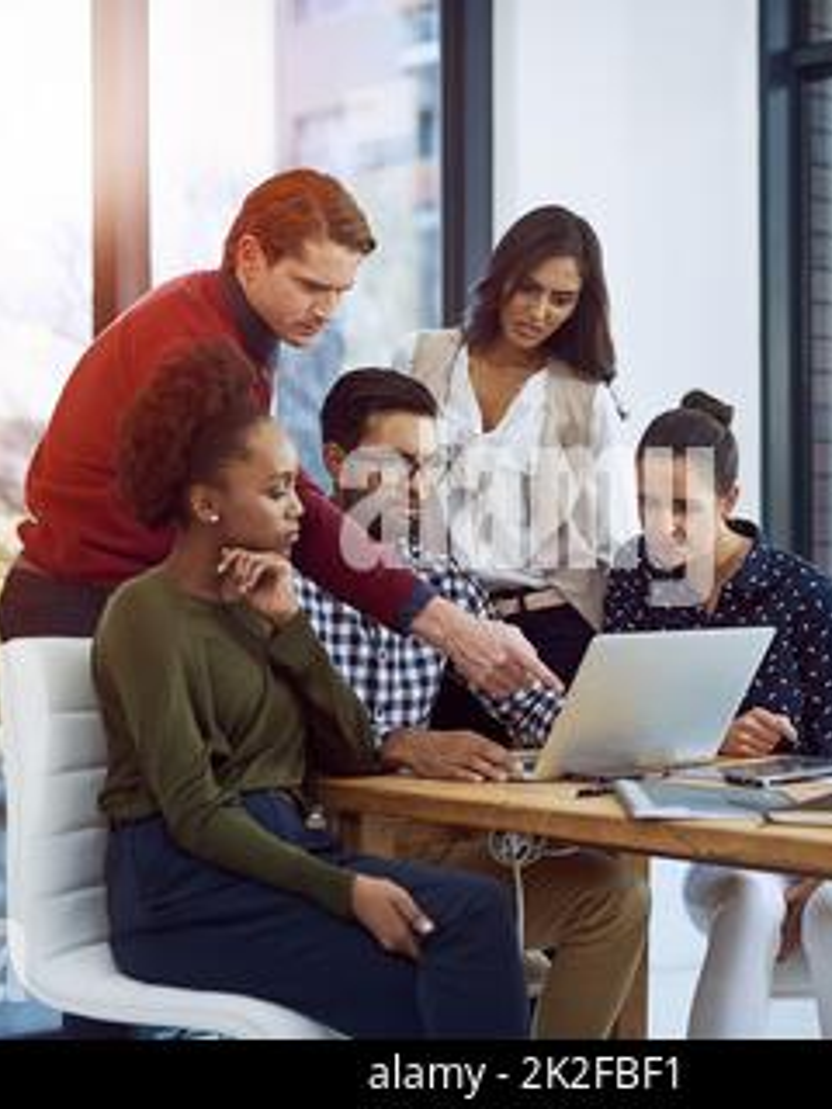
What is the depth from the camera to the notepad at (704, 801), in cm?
210.4
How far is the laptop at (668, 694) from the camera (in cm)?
237.1
